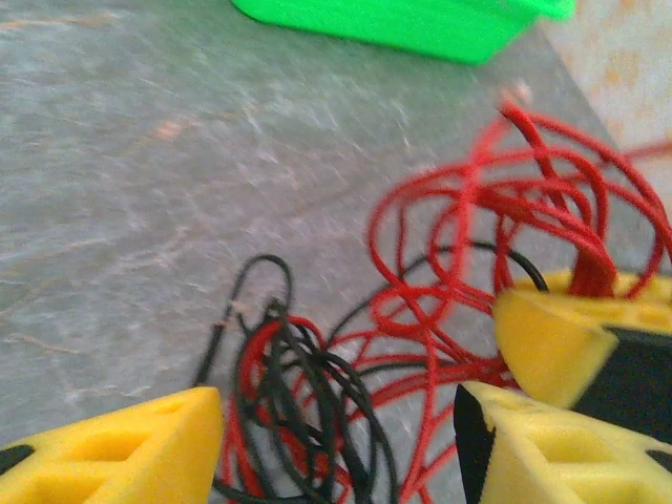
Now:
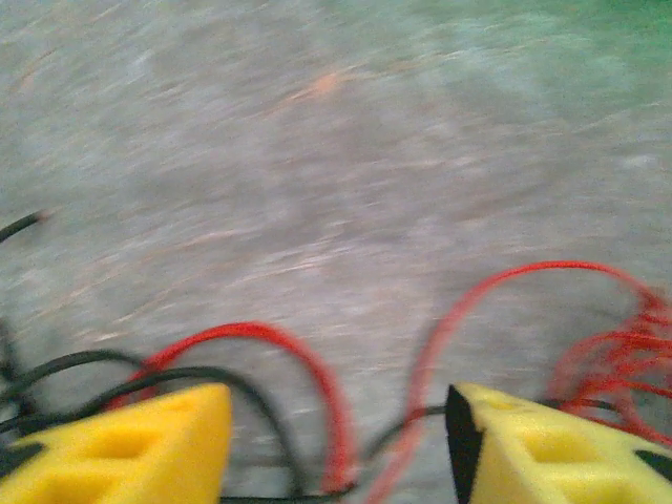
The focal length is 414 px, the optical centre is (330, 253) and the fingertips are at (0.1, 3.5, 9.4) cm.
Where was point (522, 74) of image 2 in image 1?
[325, 116]
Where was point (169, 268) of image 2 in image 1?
[40, 271]
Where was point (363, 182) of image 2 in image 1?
[206, 197]
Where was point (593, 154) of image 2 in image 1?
[387, 167]
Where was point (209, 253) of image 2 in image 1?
[74, 258]
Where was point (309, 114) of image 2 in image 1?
[156, 153]
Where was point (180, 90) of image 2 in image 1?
[41, 143]
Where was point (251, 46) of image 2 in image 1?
[103, 108]
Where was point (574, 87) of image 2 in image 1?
[367, 123]
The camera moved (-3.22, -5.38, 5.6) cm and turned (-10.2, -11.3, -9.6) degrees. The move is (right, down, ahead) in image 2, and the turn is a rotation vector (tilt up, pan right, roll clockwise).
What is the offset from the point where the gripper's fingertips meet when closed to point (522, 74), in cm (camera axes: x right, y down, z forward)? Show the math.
Same point in image 1: (325, 116)
Lens distortion: small
Corrected for the turn = (325, 116) rotated by (10.2, 11.3, 9.6) degrees = (443, 32)
Shift in x = 443 − 522 = -79 px
Pixels from centre = 443 − 330 = 113 px
Depth = (focal length × move right − pixels from centre × move ahead) / shift = (414 × (-3.22) − 113 × 5.6) / (-79) = (-1333.08 − 632.8) / (-79) = -1965.88 / (-79) = 24.9 cm
Right of the camera = (x − centre x) × depth / focal length = (522 − 330) × 24.9 / 414 = 11.5 cm
Down from the camera = (y − centre y) × depth / focal length = (74 − 253) × 24.9 / 414 = -10.8 cm
Offset = (right, down, depth) − fingertips = (11.5, -10.8, 24.9) − (0.1, 3.5, 9.4) = (11.4, -14.3, 15.5) cm
Is that point where the fingertips would close? no
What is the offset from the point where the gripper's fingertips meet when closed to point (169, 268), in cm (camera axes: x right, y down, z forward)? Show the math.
Same point in image 1: (40, 271)
Lens distortion: small
Corrected for the turn = (40, 271) rotated by (10.2, 11.3, 9.6) degrees = (151, 161)
Shift in y = 161 − 268 = -107 px
Pixels from centre = 161 − 253 = -92 px
Depth = (focal length × move down − pixels from centre × move ahead) / shift = (414 × (-5.38) − (-92) × 5.6) / (-107) = (-2227.32 − (-515.2)) / (-107) = -1712.12 / (-107) = 16.0 cm
Right of the camera = (x − centre x) × depth / focal length = (169 − 330) × 16.0 / 414 = -6.2 cm
Down from the camera = (y − centre y) × depth / focal length = (268 − 253) × 16.0 / 414 = 0.6 cm
Offset = (right, down, depth) − fingertips = (-6.2, 0.6, 16.0) − (0.1, 3.5, 9.4) = (-6.3, -2.9, 6.6) cm
Is that point where the fingertips would close? no
